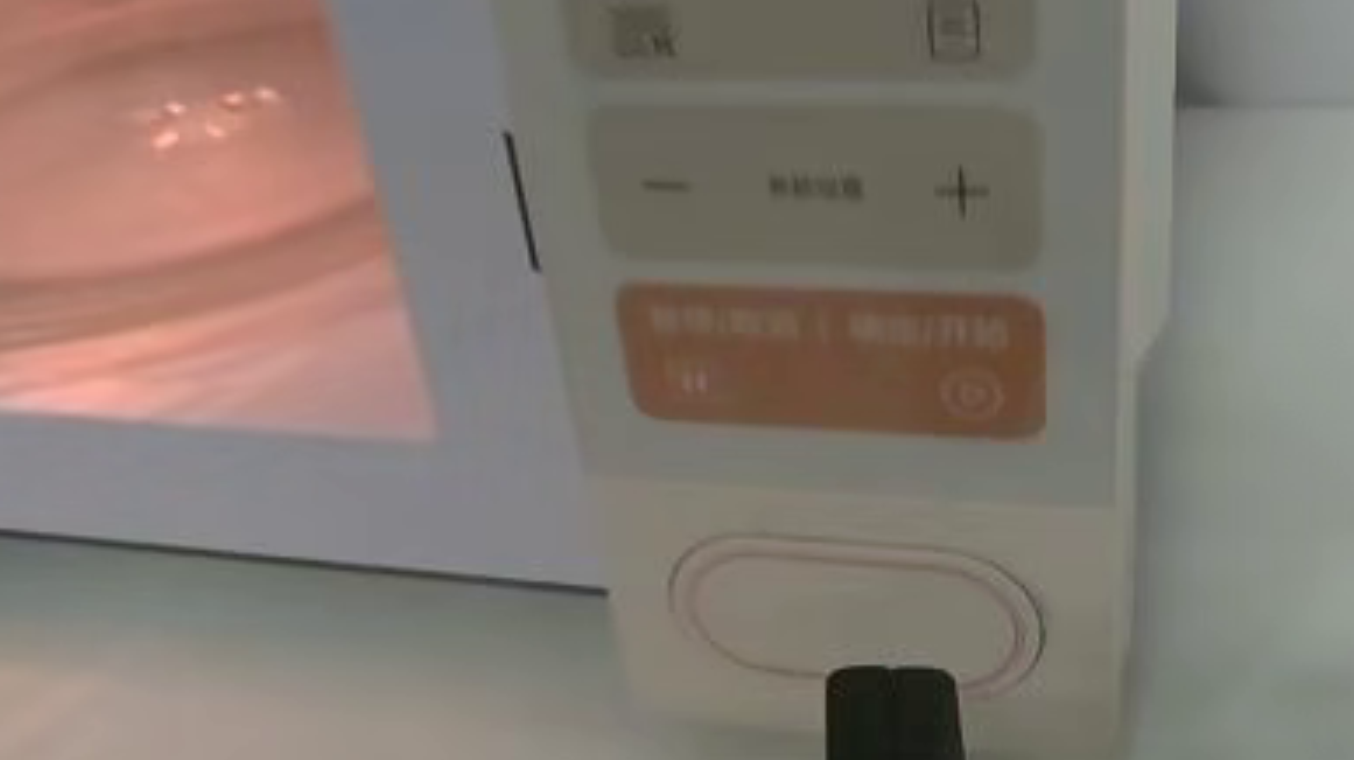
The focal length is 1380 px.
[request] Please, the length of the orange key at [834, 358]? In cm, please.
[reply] 5.9 cm
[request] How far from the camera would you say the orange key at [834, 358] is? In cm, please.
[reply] 18.8 cm
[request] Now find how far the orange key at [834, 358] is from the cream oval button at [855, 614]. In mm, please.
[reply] 46 mm
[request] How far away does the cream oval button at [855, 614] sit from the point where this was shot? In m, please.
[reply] 0.210 m
